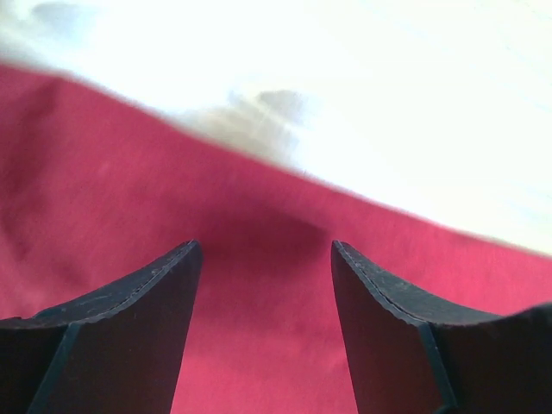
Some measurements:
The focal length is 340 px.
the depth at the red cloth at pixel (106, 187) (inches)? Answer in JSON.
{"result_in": 5.7}
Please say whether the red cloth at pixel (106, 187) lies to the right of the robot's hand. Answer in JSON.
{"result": false}
